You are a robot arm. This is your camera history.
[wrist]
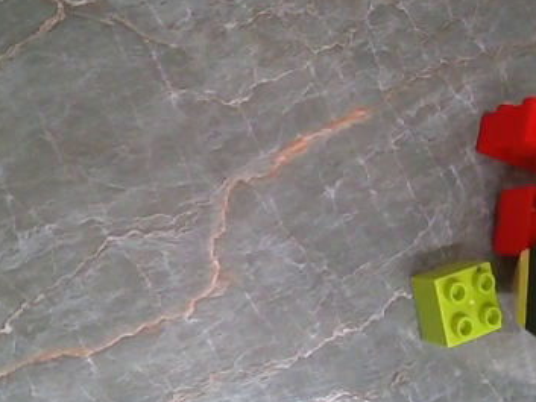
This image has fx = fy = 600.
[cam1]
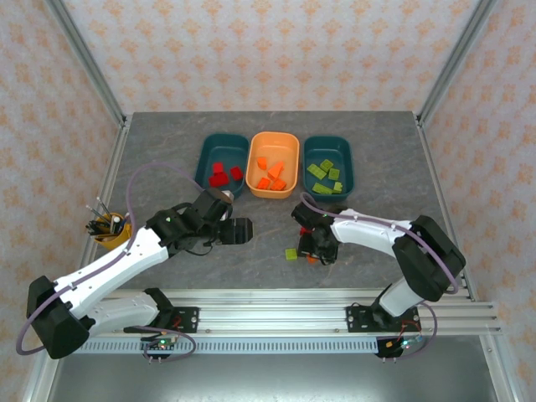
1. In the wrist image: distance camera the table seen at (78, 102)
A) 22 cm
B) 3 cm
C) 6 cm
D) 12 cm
A)
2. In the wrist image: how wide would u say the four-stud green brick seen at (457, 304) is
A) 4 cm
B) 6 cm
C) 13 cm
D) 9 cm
A)
